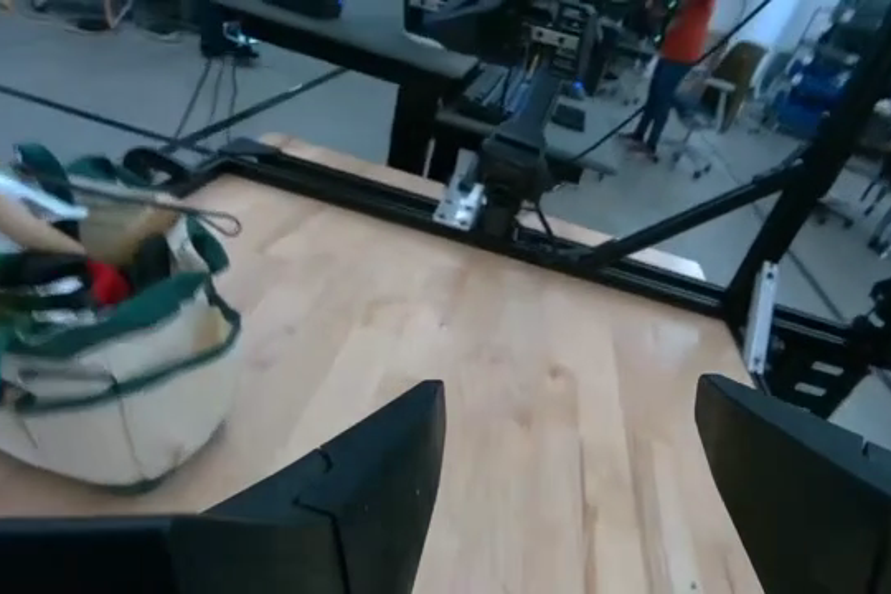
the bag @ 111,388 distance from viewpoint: 272mm
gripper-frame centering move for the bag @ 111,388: 220mm left, then 79mm down
